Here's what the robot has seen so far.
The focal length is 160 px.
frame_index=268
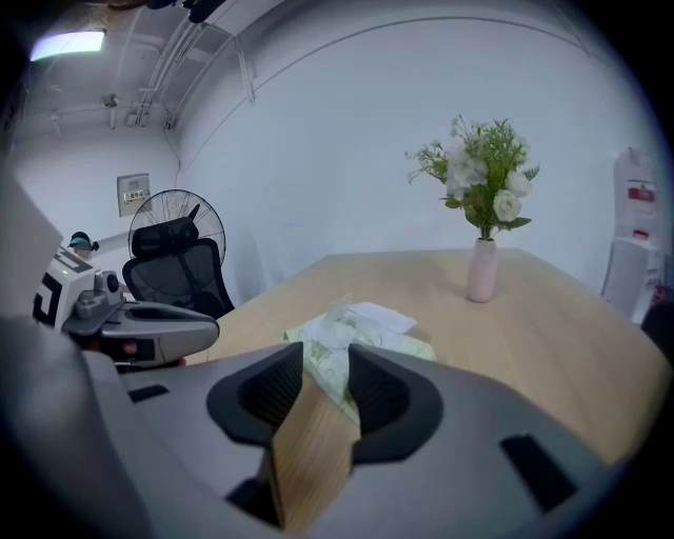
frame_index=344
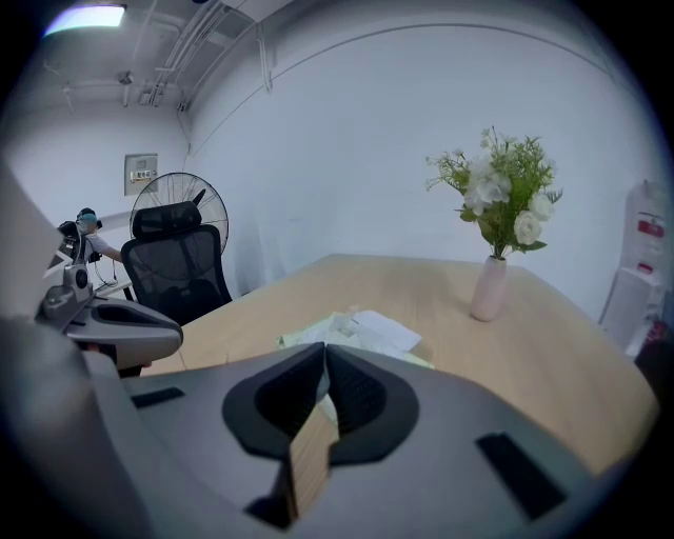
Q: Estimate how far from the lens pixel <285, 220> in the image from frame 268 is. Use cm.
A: Its depth is about 100.3 centimetres.
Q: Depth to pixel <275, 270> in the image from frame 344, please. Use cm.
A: Close to 123.0 centimetres.
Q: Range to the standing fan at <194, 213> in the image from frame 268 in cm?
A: Its depth is about 86.6 centimetres.
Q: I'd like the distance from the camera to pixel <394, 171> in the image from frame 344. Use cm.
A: That's 63.6 centimetres.
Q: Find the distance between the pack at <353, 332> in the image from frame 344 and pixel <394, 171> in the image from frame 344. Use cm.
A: roughly 74.7 centimetres
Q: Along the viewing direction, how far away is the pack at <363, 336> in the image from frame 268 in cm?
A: Roughly 15.7 centimetres.
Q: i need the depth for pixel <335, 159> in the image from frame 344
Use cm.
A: Close to 74.2 centimetres.
